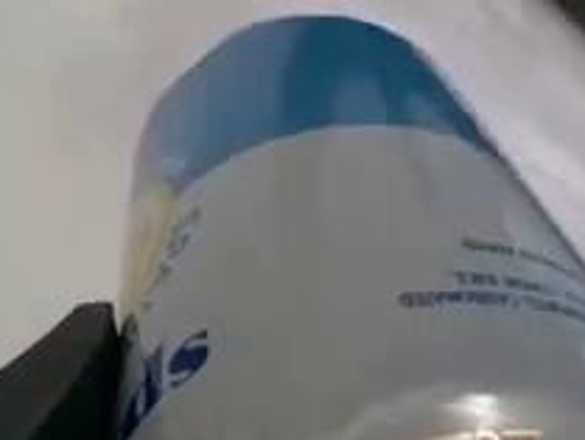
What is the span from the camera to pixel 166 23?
27.1 cm

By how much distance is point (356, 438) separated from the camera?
0.235 ft

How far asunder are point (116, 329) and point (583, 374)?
5.0 centimetres

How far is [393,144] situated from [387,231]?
0.70 inches

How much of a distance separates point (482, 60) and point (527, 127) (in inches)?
1.05

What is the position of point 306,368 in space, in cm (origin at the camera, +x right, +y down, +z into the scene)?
(0.1, 1.3, 7.7)

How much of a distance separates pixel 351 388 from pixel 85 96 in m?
0.21

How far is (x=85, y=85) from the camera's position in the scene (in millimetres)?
272

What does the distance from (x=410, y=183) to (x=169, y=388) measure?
33 millimetres

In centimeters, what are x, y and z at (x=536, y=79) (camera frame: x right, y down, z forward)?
(7.8, -4.5, 28.8)

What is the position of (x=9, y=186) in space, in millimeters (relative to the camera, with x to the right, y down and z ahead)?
(-84, -10, 276)

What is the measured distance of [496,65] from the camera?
11.24 inches

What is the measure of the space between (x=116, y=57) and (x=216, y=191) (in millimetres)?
179

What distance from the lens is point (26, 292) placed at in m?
0.28

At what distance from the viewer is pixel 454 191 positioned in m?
0.10

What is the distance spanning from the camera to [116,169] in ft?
0.91

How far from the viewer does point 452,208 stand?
0.309 ft

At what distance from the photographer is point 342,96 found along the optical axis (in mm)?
115
